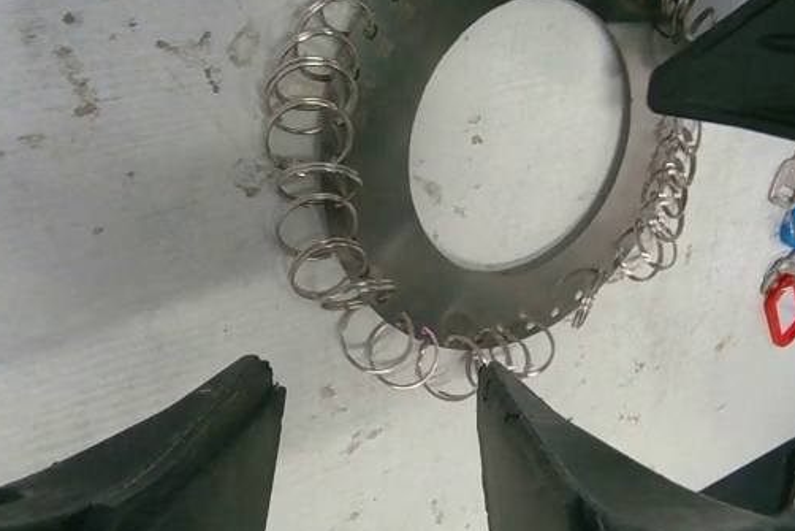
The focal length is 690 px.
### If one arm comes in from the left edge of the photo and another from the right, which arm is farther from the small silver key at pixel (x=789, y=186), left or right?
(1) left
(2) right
1

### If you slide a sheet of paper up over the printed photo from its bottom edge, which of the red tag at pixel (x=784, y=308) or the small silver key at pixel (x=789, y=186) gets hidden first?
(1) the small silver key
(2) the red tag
2

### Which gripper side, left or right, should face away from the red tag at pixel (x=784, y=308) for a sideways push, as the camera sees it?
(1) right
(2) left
2

